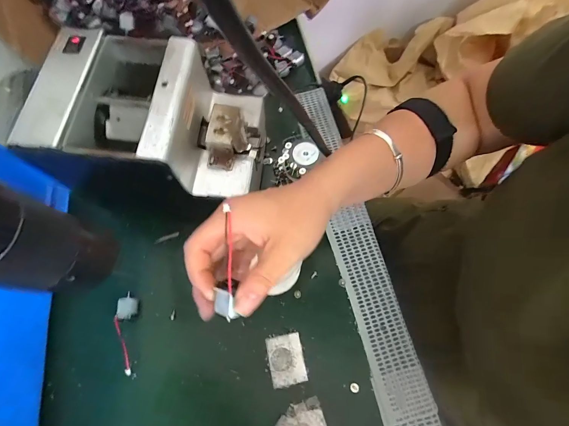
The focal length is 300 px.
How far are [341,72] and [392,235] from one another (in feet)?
2.073

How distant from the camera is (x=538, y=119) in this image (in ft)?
0.767

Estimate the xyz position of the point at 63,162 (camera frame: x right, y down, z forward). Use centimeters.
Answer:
(-22.1, -5.0, 29.8)

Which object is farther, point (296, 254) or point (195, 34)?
point (195, 34)

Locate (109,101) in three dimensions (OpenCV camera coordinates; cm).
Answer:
(-15.2, -9.7, 25.8)

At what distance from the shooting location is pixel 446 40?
663mm

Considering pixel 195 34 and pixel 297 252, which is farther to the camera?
pixel 195 34

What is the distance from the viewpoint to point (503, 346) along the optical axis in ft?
0.676

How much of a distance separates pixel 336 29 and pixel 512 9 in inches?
18.01

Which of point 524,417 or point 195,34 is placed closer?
point 524,417

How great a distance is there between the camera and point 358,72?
0.884 m

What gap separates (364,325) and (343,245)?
89mm

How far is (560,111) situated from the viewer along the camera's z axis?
22.4cm

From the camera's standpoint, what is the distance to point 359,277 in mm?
331

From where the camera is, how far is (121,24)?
15.08 inches

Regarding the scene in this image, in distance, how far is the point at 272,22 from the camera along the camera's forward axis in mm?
665

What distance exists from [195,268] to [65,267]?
0.255 feet

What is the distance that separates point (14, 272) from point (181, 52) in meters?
0.214

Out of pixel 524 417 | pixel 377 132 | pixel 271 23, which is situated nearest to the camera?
pixel 524 417

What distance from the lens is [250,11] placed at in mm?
638

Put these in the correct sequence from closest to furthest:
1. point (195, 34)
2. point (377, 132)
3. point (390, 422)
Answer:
point (377, 132)
point (390, 422)
point (195, 34)

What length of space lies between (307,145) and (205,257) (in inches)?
8.36

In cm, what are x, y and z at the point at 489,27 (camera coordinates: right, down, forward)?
(42.3, -38.2, 60.8)
